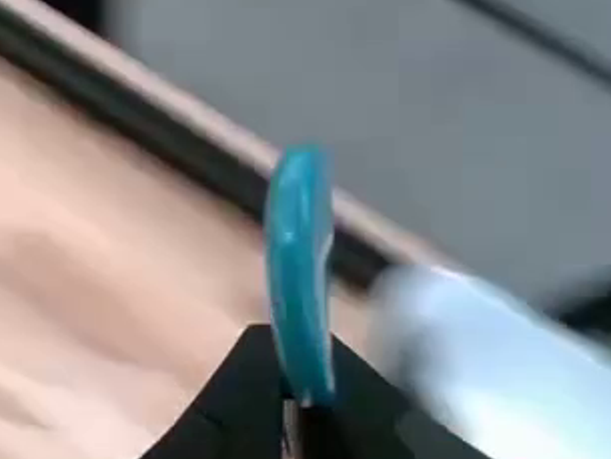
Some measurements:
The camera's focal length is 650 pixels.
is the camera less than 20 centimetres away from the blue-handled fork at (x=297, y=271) yep
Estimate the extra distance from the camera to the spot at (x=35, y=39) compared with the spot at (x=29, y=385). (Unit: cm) approx. 6.4 centimetres
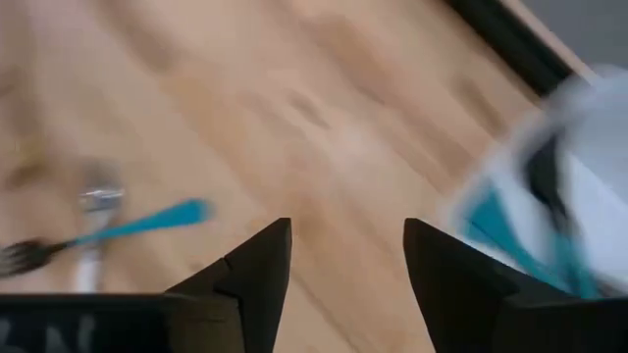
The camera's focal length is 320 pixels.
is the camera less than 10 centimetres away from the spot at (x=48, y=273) nope
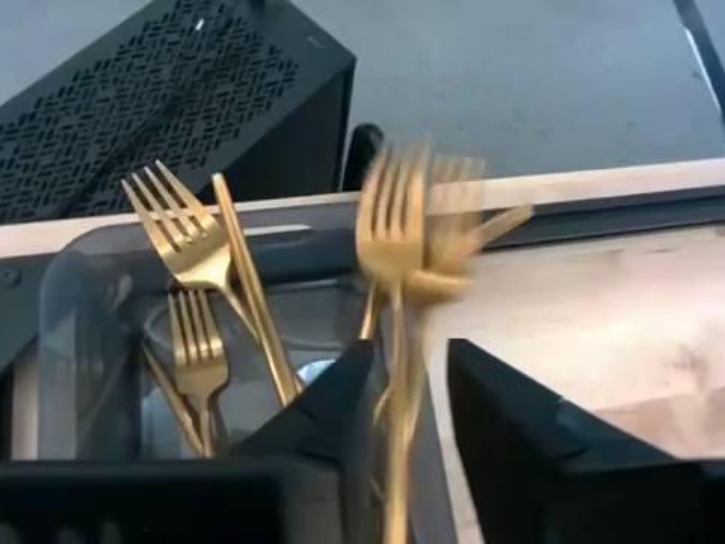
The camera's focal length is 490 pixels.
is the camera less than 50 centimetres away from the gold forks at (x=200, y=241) yep
